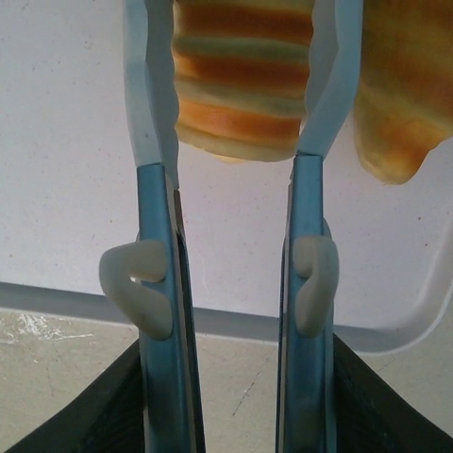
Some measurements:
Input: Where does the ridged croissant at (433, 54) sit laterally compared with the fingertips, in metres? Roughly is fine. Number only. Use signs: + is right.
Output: 0.07
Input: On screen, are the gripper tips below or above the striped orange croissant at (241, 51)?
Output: Below.
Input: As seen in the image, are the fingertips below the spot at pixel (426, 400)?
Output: No.
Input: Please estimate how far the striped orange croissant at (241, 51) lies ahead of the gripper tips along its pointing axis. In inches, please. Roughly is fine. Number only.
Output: 3
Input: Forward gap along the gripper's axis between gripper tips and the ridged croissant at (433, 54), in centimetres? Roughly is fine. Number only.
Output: 7
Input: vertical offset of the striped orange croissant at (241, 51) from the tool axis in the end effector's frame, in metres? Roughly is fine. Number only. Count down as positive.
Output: -0.07
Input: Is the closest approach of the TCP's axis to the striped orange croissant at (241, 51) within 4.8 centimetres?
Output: No.
